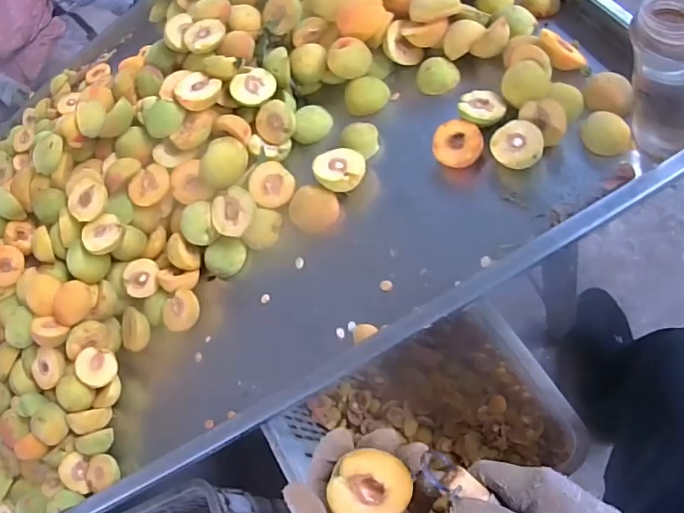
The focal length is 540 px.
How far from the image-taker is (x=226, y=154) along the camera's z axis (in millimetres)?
722

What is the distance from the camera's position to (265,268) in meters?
0.728

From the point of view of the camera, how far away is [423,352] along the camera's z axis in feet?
3.060

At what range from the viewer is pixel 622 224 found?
0.988 m

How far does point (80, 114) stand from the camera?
71.8cm

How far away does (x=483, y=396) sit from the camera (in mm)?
812

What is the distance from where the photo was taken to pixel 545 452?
736 millimetres

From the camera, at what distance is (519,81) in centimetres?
62.9

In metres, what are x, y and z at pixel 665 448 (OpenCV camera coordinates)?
(0.266, 0.148, 0.365)

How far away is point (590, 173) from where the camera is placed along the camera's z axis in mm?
594
